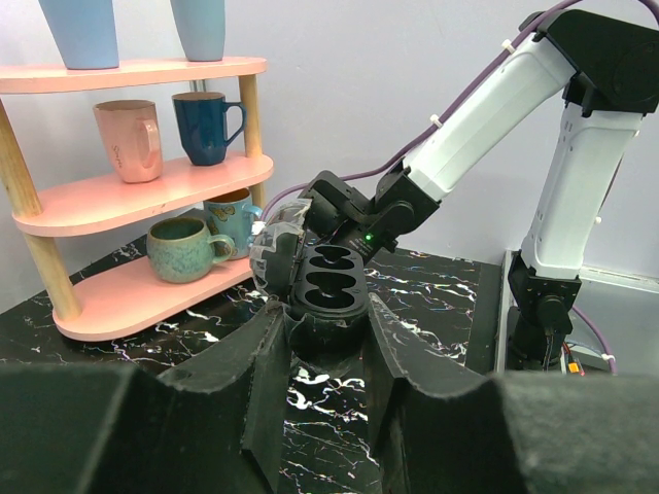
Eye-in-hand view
Looking at this photo, what's the depth of pixel (540, 423), in mm? Digits only. 32
Pixel (247, 83) — depth, in mm? Digits only. 660
depth of pixel (274, 195) relative to pixel (454, 469), how much more
Answer in mm. Digits only. 945
Based on this photo, what's the distance between pixel (540, 423) and pixel (274, 195), in mm? Digits only. 976
How much distance lies between pixel (247, 83) and pixel (223, 105), point to point, in mm? Digits only. 53
Could you estimate how far pixel (473, 119) is from the camera, in mm? Digits only. 405
